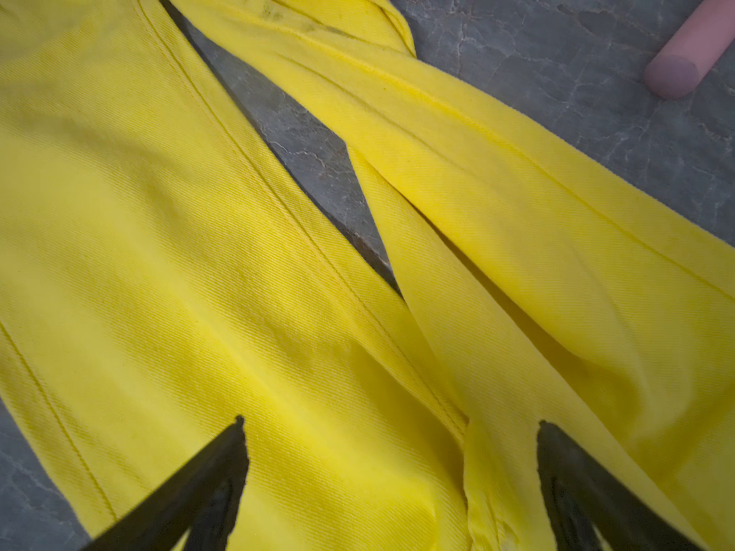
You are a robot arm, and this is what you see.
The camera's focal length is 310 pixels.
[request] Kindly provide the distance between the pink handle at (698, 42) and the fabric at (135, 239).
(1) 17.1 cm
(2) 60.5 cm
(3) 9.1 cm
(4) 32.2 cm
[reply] 4
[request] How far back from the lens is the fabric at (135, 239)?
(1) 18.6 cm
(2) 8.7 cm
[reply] 1
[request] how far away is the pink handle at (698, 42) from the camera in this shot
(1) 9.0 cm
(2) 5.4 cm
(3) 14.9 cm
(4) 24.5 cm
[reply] 3
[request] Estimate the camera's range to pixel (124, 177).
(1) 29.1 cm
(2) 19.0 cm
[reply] 2
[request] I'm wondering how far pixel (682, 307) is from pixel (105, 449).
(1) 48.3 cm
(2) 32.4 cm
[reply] 2
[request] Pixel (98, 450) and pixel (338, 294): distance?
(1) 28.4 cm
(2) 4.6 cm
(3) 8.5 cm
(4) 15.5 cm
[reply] 4
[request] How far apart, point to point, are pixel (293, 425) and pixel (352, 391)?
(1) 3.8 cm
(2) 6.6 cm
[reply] 1
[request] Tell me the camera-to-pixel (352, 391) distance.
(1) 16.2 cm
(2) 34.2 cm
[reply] 1
